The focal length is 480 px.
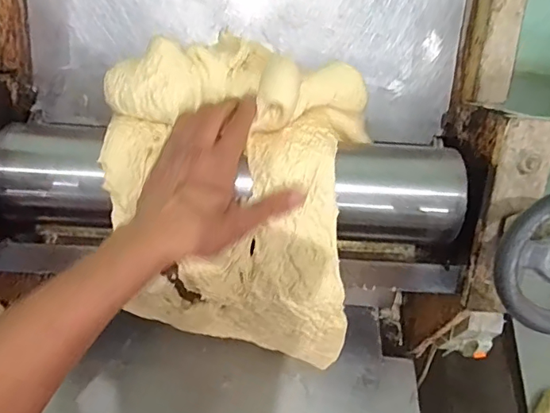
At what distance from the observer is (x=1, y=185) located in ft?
1.62

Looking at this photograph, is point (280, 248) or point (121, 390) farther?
point (121, 390)

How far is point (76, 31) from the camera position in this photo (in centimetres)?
57.1

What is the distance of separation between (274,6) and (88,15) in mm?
222

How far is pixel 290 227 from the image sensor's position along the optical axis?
0.48 meters

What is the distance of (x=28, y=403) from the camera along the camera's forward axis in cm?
32.4

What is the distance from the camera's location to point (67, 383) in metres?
0.68

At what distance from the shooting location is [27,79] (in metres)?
0.57

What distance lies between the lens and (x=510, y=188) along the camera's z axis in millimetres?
467

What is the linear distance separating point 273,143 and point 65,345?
27.5 centimetres

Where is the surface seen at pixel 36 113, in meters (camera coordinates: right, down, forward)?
(-0.295, -0.116, 0.587)

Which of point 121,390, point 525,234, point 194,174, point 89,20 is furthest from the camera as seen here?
point 121,390

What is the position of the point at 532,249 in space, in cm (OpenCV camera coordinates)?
(20.3, 3.4, 38.0)

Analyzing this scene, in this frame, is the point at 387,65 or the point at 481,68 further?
the point at 387,65

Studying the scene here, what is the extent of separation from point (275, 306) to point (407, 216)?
0.17 metres

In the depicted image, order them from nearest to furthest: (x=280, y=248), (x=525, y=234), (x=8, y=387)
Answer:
(x=8, y=387), (x=525, y=234), (x=280, y=248)

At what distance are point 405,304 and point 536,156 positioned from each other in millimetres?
357

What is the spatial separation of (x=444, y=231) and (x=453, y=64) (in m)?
0.22

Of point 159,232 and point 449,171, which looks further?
point 449,171

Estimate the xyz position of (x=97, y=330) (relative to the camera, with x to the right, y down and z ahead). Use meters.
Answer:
(-0.136, 0.095, 0.364)

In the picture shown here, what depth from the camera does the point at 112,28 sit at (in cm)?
57.6

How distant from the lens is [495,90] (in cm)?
53.6

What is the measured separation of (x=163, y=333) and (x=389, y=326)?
0.35 meters
